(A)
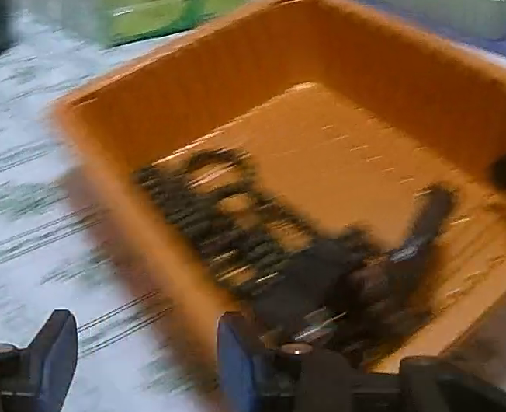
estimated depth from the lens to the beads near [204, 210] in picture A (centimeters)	32.0
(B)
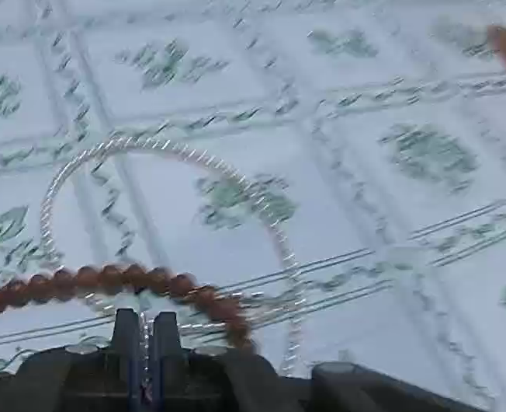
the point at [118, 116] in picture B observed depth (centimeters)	23.3
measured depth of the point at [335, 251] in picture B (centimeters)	21.2
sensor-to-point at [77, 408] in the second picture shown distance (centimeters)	9.1
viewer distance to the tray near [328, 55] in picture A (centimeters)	38.2
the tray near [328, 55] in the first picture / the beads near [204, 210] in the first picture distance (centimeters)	14.5
